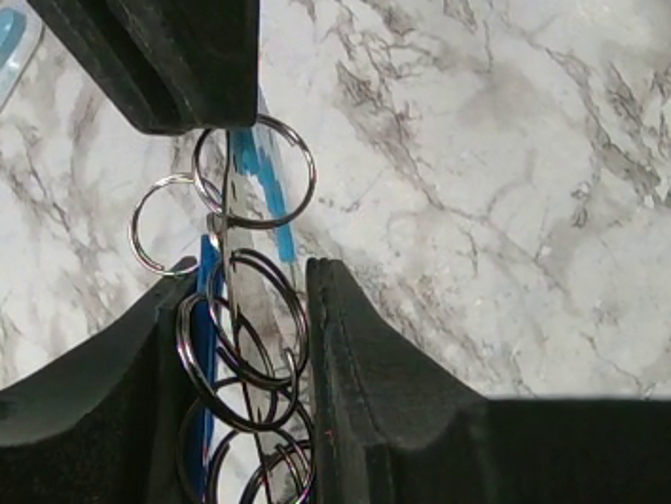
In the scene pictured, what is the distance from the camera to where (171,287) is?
0.125m

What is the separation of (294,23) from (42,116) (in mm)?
244

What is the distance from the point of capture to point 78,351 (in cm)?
9.6

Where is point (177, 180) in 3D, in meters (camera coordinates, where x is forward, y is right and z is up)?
(0.559, -0.121, 0.054)

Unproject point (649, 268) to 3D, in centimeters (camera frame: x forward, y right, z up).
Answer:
(45.8, 18.8, -0.9)

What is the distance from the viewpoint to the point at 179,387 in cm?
11.1

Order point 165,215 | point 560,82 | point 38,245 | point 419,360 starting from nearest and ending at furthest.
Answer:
point 419,360 < point 560,82 < point 165,215 < point 38,245

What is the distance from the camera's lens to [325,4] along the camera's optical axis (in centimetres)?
55.3

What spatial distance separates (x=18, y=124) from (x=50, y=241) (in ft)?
0.386

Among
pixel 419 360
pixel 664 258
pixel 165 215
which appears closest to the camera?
pixel 419 360

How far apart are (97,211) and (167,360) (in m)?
0.527

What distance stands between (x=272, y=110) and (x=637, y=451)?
0.539 m

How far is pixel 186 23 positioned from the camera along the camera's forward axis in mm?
112

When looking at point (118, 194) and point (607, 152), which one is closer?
point (607, 152)

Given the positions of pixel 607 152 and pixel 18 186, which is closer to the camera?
pixel 607 152

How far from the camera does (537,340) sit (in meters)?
0.474

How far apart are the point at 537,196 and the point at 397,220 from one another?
9.4cm

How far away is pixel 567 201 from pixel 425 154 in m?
0.098

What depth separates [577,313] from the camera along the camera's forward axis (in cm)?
46.8

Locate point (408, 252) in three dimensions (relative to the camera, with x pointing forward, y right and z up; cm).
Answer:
(50.7, 4.9, 0.0)

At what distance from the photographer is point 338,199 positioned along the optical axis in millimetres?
529

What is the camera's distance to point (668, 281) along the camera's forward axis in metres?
0.453

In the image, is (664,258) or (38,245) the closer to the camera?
(664,258)
